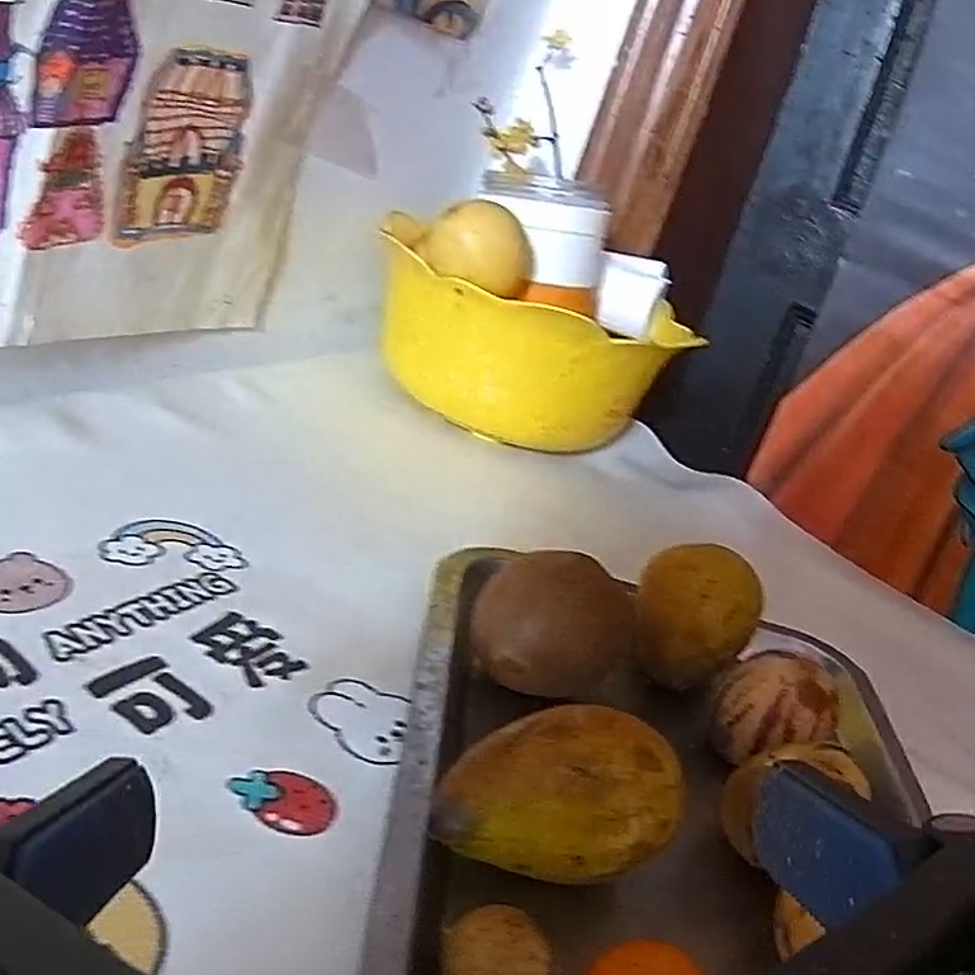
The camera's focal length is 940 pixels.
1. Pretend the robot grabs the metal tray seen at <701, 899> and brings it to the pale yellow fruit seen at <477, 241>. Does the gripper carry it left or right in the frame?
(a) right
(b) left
b
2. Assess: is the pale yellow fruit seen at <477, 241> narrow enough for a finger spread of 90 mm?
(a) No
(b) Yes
b
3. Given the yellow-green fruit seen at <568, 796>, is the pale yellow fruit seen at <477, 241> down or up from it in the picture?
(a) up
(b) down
a
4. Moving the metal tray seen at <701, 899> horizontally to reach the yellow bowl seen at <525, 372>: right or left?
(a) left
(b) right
a
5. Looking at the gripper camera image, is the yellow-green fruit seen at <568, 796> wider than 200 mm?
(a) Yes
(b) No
b
